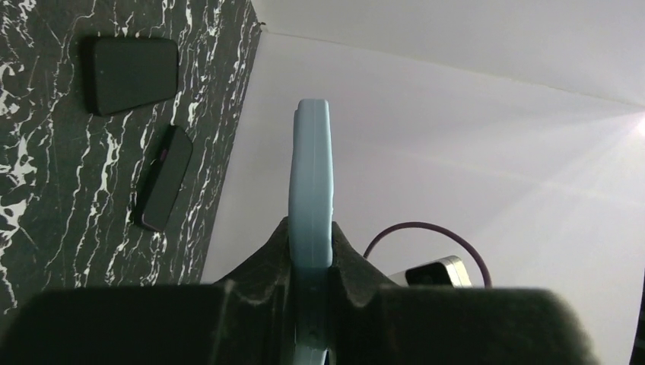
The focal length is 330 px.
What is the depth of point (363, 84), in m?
0.814
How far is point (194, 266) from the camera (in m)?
0.680
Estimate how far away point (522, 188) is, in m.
0.760
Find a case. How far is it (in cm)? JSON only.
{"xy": [312, 175], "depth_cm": 10.1}
